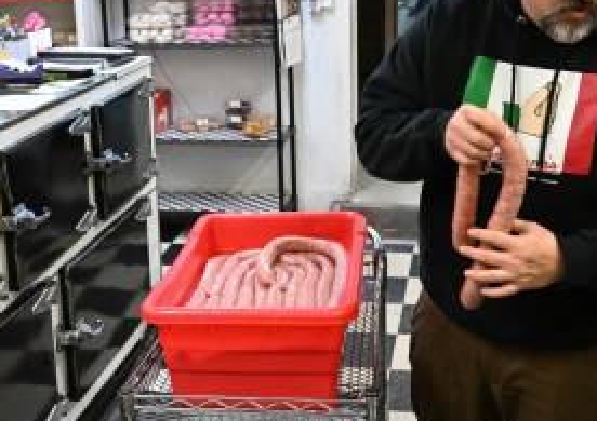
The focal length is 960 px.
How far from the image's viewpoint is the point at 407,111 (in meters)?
2.11

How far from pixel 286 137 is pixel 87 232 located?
2652mm

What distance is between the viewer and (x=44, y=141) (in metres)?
2.79

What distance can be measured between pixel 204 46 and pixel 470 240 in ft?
12.4

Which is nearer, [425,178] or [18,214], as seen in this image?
[425,178]

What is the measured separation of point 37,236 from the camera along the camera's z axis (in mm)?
2740

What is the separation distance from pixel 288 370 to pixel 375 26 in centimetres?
578

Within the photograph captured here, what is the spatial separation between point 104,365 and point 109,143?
77 centimetres

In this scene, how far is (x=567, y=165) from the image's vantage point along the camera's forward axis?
1.94m

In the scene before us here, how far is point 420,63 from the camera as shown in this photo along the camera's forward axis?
6.93ft

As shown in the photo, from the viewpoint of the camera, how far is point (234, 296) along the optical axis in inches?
72.9

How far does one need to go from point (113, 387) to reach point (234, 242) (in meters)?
1.47

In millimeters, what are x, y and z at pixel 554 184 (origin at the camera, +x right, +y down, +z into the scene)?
(501, -54, 1951)

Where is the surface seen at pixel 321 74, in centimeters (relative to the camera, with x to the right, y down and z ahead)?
(13, -81, 571)

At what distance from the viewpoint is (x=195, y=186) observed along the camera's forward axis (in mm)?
6007

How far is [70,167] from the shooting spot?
2972mm

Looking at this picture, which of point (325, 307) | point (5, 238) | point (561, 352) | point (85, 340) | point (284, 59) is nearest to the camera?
point (325, 307)

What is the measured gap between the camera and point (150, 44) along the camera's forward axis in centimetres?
535

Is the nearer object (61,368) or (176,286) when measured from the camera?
(176,286)

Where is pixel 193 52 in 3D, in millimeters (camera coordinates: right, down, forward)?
(-633, -953, 5714)

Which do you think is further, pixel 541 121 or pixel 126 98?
pixel 126 98

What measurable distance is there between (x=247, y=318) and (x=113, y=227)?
1.78 m

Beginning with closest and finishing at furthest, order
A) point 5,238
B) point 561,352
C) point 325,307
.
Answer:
point 325,307 → point 561,352 → point 5,238
